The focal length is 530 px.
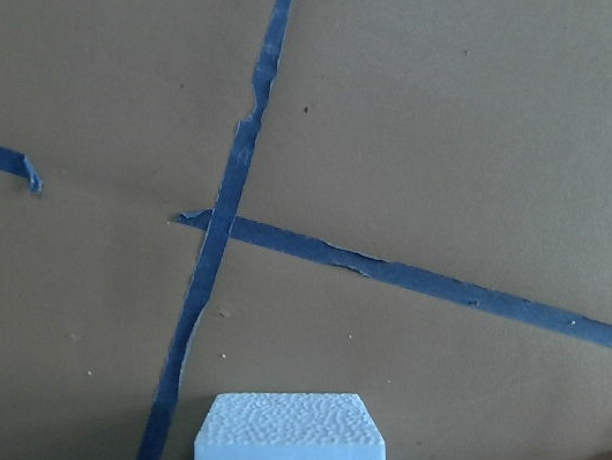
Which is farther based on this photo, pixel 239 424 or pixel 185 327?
pixel 185 327

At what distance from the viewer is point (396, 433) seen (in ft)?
0.738

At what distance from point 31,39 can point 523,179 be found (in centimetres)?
22.0

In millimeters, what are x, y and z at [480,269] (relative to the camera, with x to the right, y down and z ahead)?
(74, 17, 229)

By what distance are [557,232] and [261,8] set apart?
0.159m

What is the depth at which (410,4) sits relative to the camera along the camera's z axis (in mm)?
234

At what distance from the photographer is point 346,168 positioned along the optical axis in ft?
0.752

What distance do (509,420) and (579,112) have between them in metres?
0.134

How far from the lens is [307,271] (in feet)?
0.744

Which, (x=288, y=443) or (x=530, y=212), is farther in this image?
(x=530, y=212)

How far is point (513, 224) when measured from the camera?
231mm

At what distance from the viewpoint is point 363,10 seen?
9.16 inches

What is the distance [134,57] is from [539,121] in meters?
0.176

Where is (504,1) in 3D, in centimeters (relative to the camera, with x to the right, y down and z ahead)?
(8.5, -9.9, 23.5)

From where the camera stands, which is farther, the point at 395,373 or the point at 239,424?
the point at 395,373

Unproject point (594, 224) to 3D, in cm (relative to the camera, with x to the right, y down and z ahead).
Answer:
(12.2, -0.2, 23.2)

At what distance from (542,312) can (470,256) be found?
38 mm

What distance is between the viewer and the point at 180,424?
22.2 cm

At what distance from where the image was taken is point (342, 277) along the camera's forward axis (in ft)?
0.745

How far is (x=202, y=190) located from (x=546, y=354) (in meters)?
0.161

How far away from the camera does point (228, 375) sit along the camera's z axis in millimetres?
224
